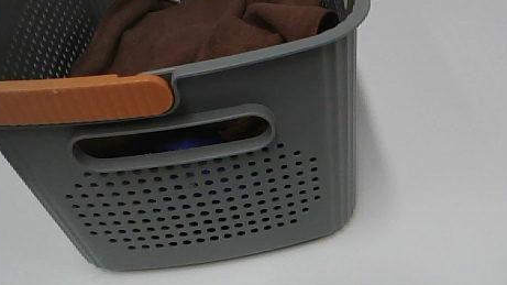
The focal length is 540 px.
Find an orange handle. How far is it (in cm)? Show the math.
Location: (77, 97)
Endpoints: (77, 77), (79, 122)
Size in pixels = sqrt((79 - 77)^2 + (122 - 77)^2) = 45 px
Actual size ≈ 2.5 cm
Depth = focal length * actual size / size in pixels = 540 * 2.5 / 45 = 30.0 cm
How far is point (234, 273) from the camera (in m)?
0.438
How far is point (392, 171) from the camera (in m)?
0.503
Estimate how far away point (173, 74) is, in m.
0.292
